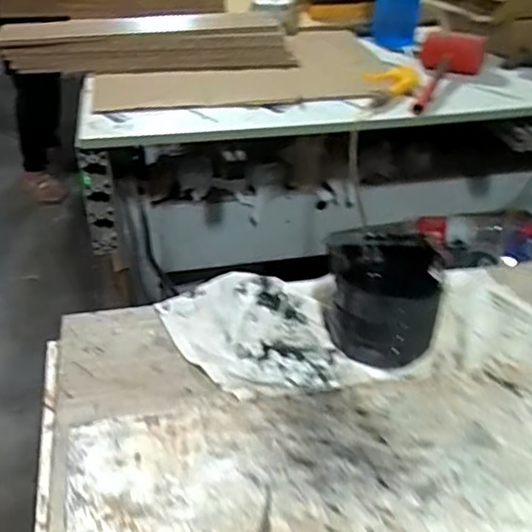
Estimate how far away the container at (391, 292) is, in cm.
57.8
